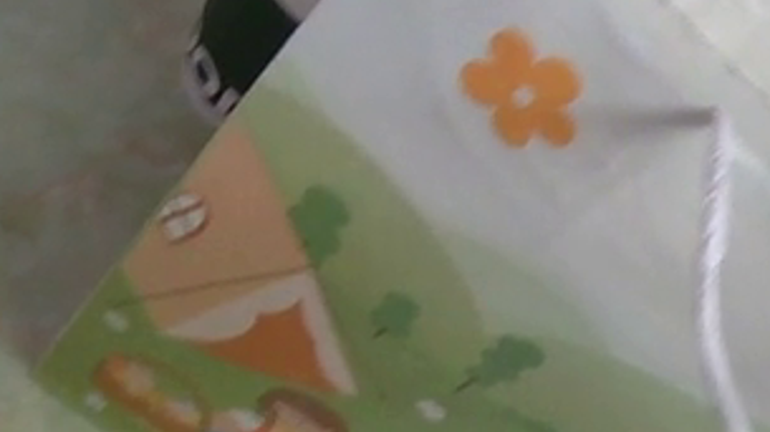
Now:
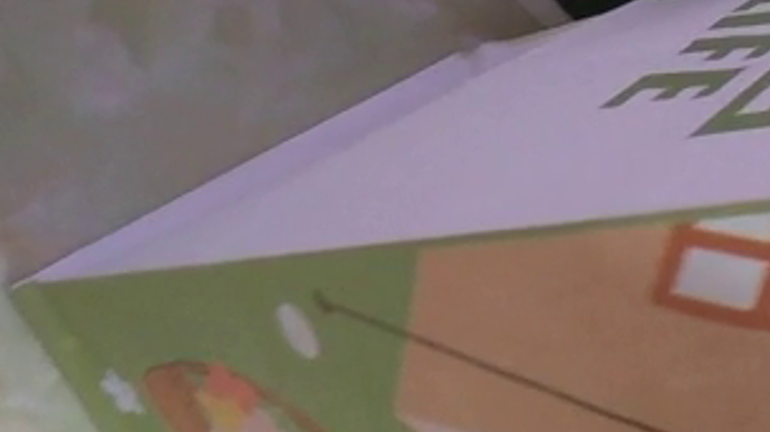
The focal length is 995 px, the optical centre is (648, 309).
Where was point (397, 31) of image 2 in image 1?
[167, 184]
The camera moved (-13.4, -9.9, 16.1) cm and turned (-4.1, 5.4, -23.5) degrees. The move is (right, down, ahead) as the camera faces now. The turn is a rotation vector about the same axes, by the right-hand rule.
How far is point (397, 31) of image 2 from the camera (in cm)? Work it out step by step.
In image 1: (167, 184)
Lens distortion: small
Without the rotation = (167, 184) rotated by (4.1, -5.4, 23.5) degrees = (150, -110)
Parallax in x = 150 - 397 = -247 px
Pixels from centre = 150 - 648 = -498 px
Depth = (focal length * move right - pixels from centre * move ahead) / parallax = (995 * (-13.4) - (-498) * 16.1) / (-247) = (-13333 - (-8017.8)) / (-247) = -5315.2 / (-247) = 21.5 cm
